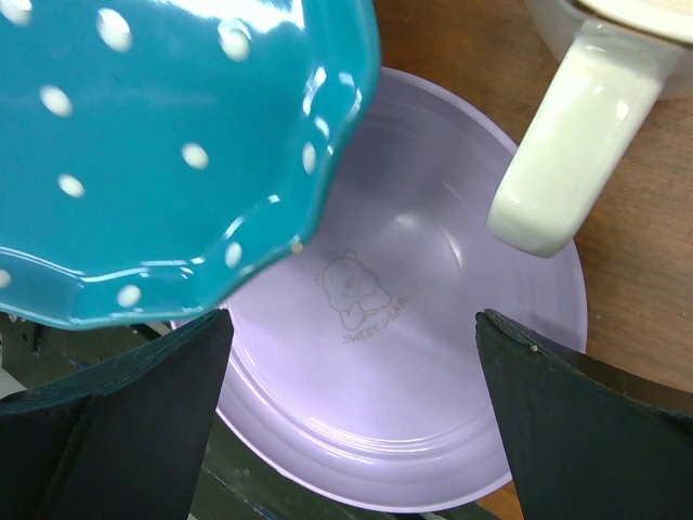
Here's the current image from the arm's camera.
Work out how far pixel <173, 247> is from the camera's viewpoint.
a. 14.7 cm
b. 7.5 cm
a
depth of the lilac plate at <412, 433>
a. 14.3 cm
b. 29.2 cm
c. 20.4 cm
d. 41.6 cm
c
Hey, which is nearer the camera, pixel <262, 319> or pixel <521, 59>?
a. pixel <521, 59>
b. pixel <262, 319>
a
